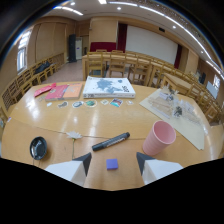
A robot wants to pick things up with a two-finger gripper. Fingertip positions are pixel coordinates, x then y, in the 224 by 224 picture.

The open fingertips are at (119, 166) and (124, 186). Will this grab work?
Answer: No

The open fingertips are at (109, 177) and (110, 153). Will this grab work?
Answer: Yes

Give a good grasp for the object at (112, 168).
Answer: [[102, 165], [120, 164]]

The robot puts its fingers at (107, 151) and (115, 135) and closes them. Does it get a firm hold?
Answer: Yes

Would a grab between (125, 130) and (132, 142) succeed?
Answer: No

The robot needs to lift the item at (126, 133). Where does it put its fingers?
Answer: [[109, 138], [114, 148]]

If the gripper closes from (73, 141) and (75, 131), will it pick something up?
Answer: Yes

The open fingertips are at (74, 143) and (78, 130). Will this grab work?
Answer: Yes

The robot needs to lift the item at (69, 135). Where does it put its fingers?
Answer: [[73, 144], [79, 129]]

